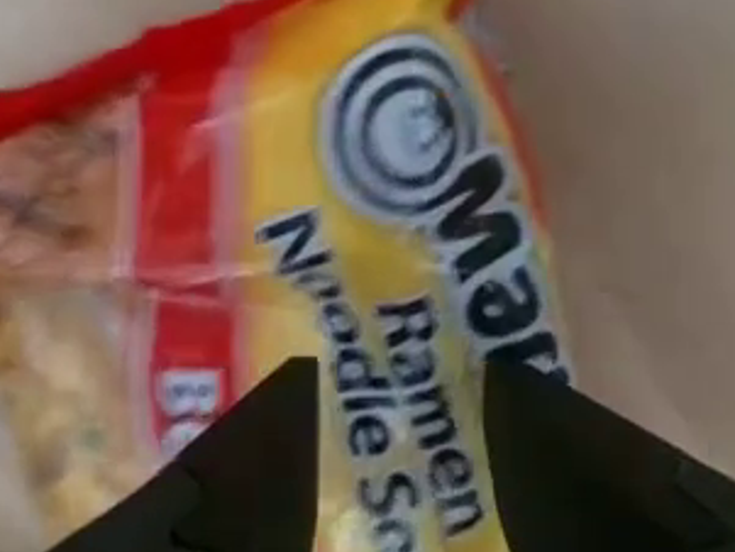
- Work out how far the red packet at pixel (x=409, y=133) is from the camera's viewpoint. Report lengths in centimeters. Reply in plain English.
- From where the picture was taken, the red packet at pixel (x=409, y=133) is about 9.8 centimeters away.
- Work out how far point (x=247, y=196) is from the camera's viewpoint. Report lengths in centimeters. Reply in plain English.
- From where the picture was taken, point (x=247, y=196) is about 10.4 centimeters away.
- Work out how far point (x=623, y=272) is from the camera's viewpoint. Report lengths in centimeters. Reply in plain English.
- From where the picture was taken, point (x=623, y=272) is about 14.6 centimeters away.
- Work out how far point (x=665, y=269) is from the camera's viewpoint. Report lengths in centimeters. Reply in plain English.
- From where the picture was taken, point (x=665, y=269) is about 14.5 centimeters away.
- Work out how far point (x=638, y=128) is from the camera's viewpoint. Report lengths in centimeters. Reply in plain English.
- From where the picture was taken, point (x=638, y=128) is about 13.3 centimeters away.
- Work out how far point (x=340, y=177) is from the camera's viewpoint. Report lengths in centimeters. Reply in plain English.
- From where the picture was taken, point (x=340, y=177) is about 10.0 centimeters away.
